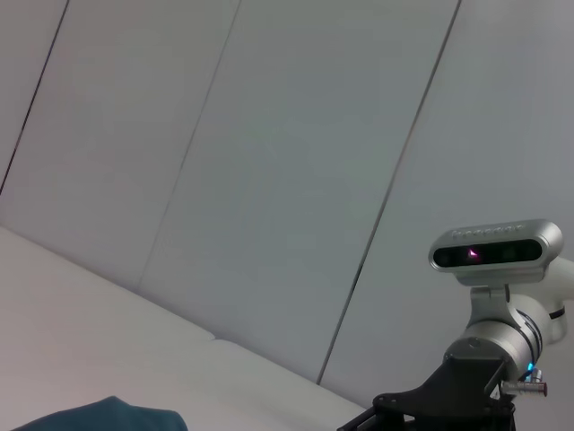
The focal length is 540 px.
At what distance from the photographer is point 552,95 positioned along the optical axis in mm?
815

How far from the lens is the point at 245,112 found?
3.236 ft

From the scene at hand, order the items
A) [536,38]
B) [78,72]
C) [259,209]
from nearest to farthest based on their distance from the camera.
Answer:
[536,38] → [259,209] → [78,72]

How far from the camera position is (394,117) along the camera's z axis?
35.13 inches

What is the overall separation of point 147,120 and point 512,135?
25.55 inches

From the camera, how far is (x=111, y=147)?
107.8cm

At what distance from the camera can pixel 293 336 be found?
0.918 m

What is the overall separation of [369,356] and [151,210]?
482 millimetres

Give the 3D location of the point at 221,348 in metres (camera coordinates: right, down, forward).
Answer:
(-0.095, 0.207, 0.878)

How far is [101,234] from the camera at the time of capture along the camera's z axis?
3.510 ft

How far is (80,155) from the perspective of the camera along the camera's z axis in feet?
3.613

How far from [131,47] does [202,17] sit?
0.522ft

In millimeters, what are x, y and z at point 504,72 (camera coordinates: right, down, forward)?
(340, -225, 840)

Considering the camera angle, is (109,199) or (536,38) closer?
(536,38)

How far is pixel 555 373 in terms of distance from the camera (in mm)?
786

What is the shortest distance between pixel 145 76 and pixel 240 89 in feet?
0.677

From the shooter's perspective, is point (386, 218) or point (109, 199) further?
point (109, 199)
